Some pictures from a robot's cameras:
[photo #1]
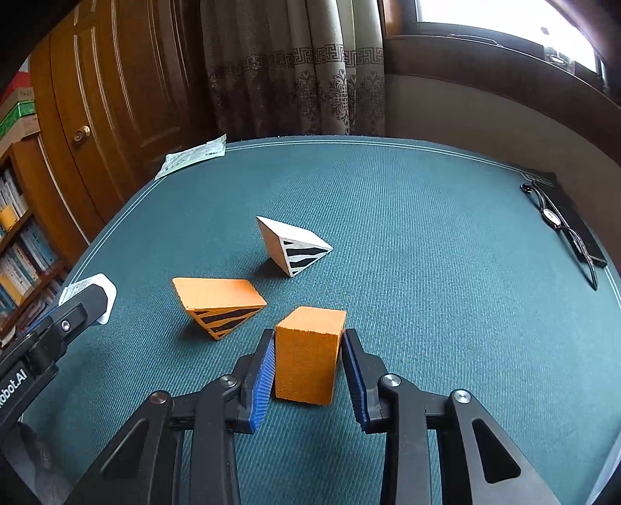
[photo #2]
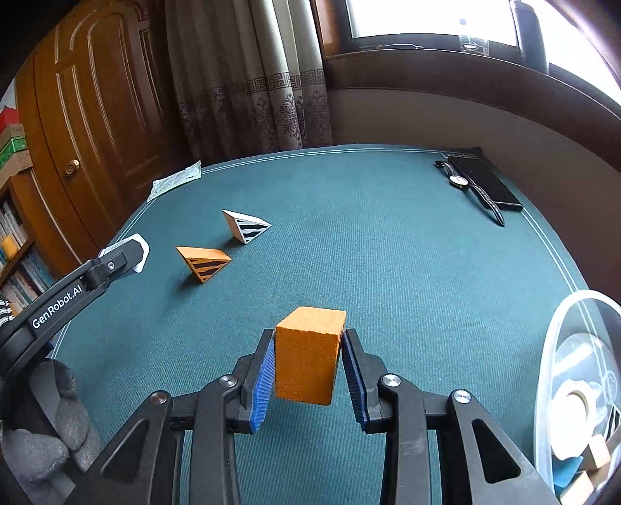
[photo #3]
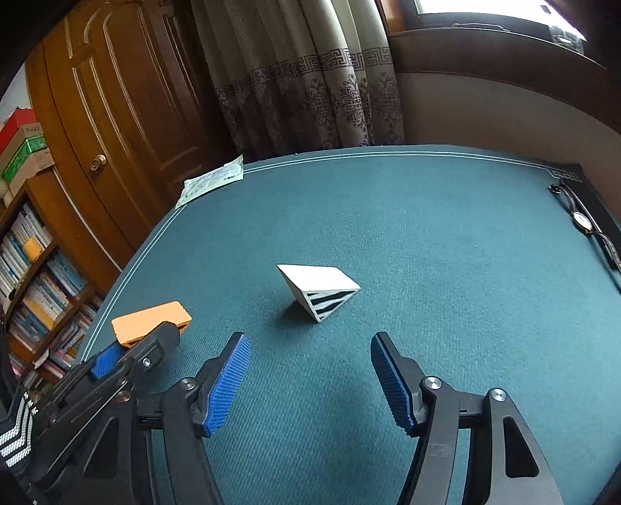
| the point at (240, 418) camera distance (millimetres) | 132 |
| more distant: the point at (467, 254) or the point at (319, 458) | point at (467, 254) |
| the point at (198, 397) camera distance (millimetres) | 69 |
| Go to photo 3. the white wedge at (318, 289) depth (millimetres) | 145 |
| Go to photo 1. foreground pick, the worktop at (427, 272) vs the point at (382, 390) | point at (382, 390) |
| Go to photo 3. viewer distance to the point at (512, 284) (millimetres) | 136 |
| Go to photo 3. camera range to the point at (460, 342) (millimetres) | 127 |
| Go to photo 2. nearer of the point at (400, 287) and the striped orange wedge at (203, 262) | point at (400, 287) |
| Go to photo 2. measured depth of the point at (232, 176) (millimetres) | 429 |
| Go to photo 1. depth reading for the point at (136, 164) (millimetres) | 693 |
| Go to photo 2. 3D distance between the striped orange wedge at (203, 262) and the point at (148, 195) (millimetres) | 967 |
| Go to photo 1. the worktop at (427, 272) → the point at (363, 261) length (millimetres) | 49 |
